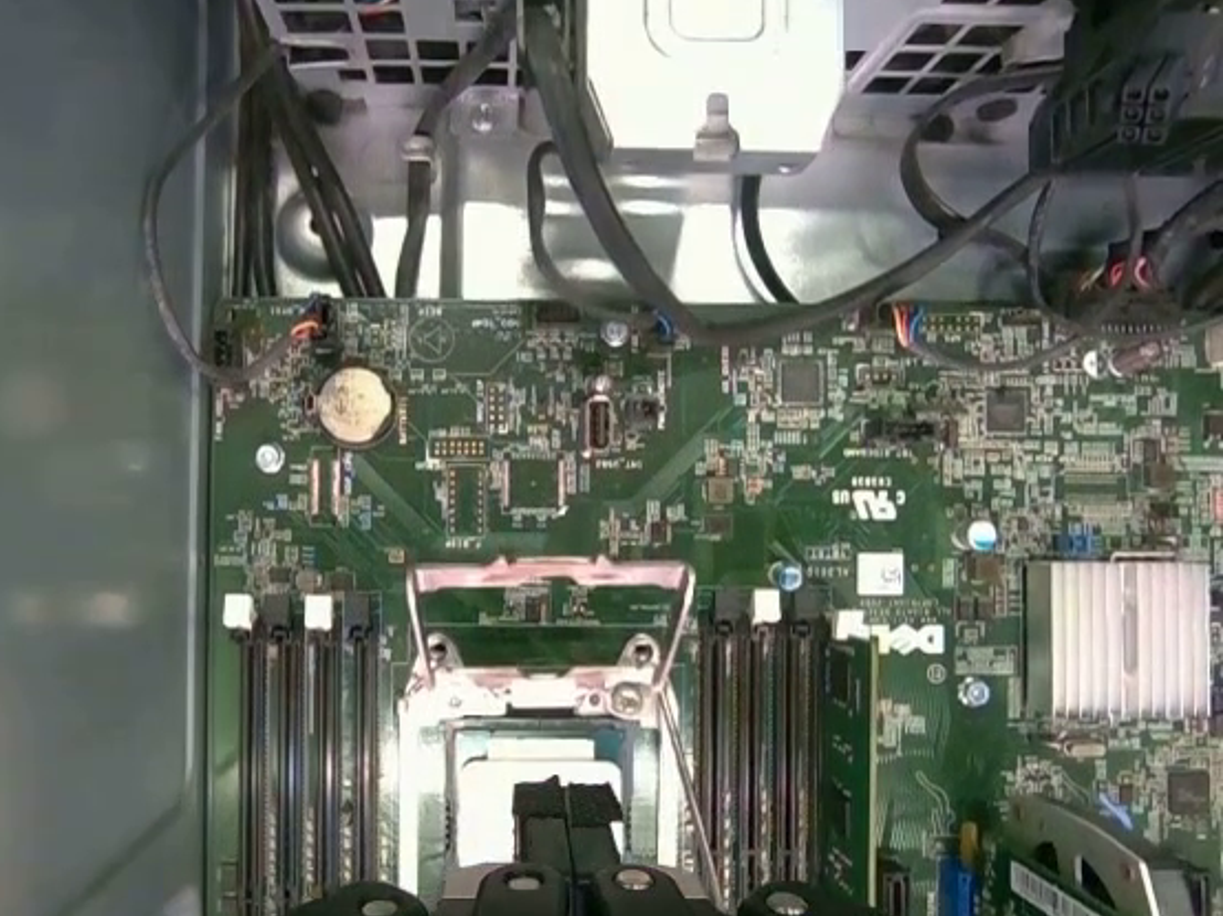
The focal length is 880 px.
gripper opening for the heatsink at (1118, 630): 5.0 centimetres
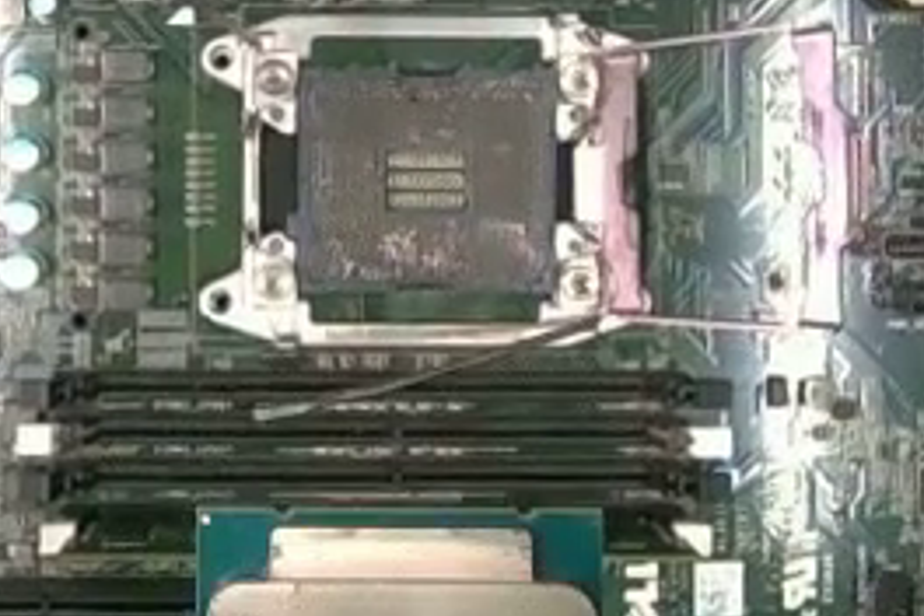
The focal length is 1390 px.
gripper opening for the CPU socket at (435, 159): 8.8 centimetres
